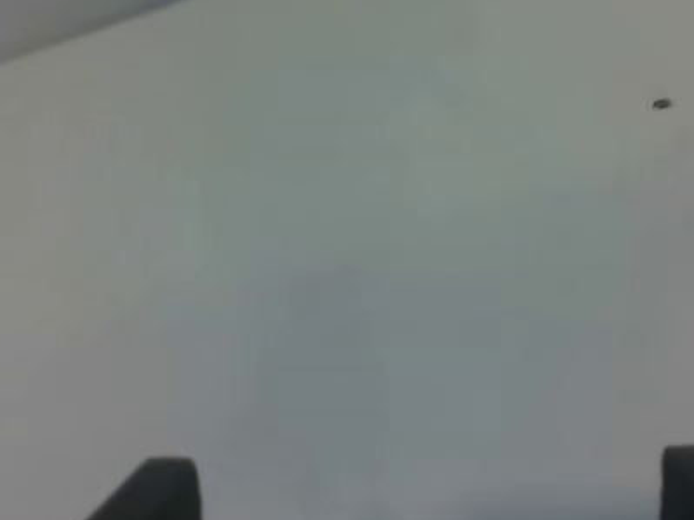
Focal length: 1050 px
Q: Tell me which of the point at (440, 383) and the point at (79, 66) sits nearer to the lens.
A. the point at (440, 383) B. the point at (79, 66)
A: A
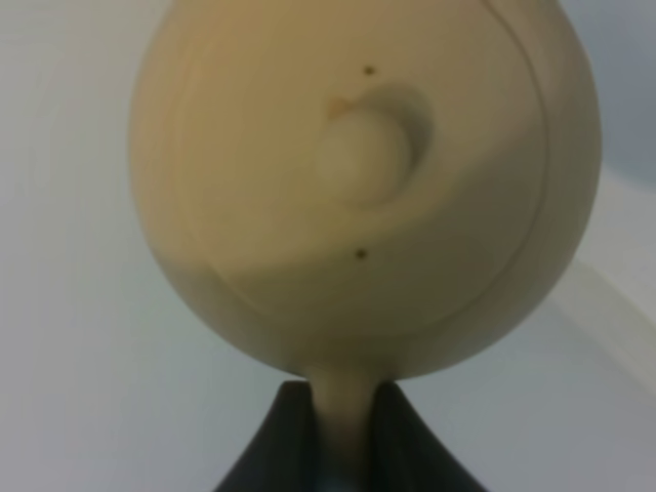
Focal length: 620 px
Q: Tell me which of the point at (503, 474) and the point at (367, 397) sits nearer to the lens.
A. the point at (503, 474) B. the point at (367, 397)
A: B
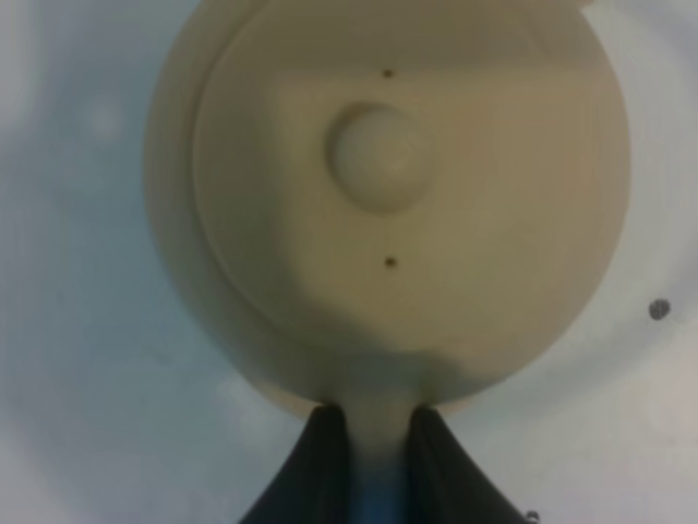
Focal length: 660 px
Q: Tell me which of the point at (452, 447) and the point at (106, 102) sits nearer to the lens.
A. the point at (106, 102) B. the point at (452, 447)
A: B
